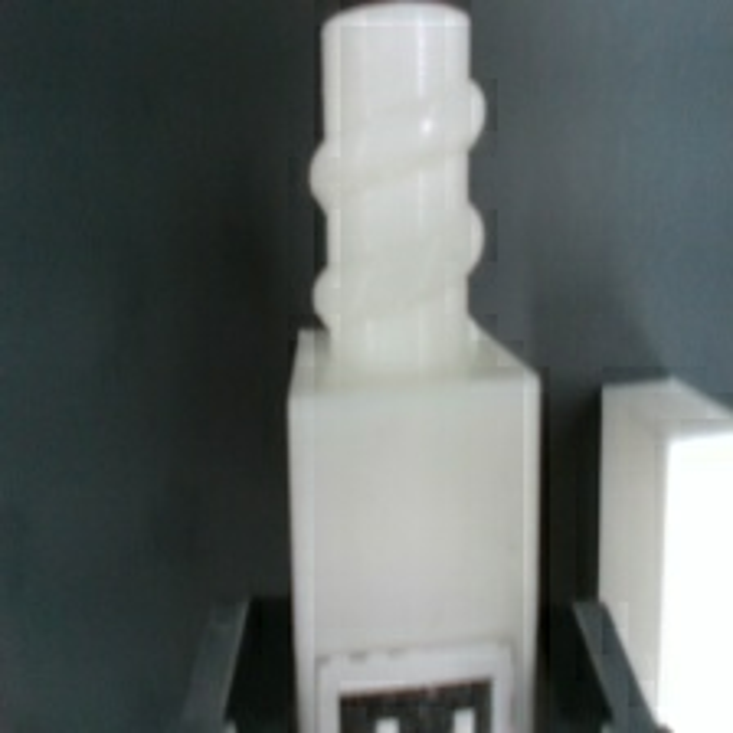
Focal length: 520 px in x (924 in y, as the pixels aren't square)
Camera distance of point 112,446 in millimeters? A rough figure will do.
It's 139 millimetres away.

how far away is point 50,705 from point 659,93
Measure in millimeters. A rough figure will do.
I get 191 millimetres.

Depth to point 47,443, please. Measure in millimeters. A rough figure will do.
138 millimetres or so.

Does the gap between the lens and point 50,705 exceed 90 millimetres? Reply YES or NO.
YES

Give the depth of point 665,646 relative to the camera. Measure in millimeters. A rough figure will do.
Point 665,646 sits about 125 millimetres away.

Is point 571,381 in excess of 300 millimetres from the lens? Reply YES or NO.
NO

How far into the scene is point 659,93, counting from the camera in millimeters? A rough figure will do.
Close to 137 millimetres.

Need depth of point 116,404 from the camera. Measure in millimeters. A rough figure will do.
Roughly 138 millimetres from the viewpoint.

